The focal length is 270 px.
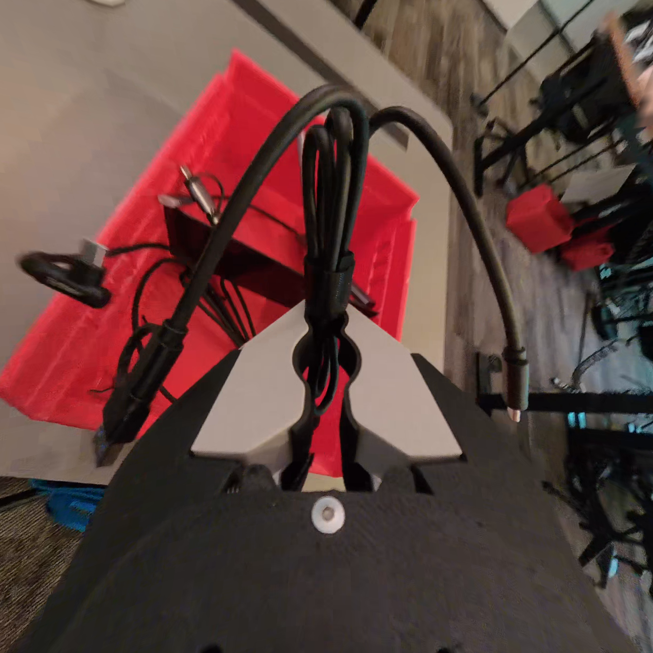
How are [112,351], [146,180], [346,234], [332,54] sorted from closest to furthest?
[346,234] < [146,180] < [112,351] < [332,54]

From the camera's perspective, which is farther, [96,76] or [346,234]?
[96,76]

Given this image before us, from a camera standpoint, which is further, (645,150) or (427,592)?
(645,150)

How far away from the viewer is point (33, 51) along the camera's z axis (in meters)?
0.240

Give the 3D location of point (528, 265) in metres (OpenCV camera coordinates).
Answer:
(1.668, -0.504, 2.260)

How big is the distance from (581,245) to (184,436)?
352.3cm

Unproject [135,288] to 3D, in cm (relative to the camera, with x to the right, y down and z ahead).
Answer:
(-14.2, -2.8, 20.5)

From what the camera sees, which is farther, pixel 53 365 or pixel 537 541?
pixel 53 365

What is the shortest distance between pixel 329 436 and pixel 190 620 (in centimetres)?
22.3

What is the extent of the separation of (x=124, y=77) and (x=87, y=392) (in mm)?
308

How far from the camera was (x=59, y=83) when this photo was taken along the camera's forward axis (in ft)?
0.799

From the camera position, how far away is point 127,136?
0.862ft

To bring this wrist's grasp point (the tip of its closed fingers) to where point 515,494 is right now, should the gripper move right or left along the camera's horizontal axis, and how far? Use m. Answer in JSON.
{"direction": "right", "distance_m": 0.039}

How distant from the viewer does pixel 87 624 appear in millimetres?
38

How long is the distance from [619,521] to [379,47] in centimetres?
378.5

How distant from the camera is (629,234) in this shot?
2.357 m

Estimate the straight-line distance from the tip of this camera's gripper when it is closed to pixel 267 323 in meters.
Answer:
0.150

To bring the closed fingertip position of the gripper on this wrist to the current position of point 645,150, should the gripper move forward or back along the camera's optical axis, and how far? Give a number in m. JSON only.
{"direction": "forward", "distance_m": 1.406}

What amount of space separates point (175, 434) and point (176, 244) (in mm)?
209

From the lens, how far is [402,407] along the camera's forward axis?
0.247 ft

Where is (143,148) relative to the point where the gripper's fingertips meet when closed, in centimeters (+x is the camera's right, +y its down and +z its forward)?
(-17.9, -15.9, 11.5)

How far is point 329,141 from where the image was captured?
0.080 m

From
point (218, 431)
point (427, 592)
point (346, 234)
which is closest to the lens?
point (427, 592)

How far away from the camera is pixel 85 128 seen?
0.808 ft

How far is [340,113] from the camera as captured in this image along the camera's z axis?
0.249 feet

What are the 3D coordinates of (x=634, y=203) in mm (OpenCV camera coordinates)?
(2464, -988, 2195)

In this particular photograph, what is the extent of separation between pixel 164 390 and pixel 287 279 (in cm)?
13.2
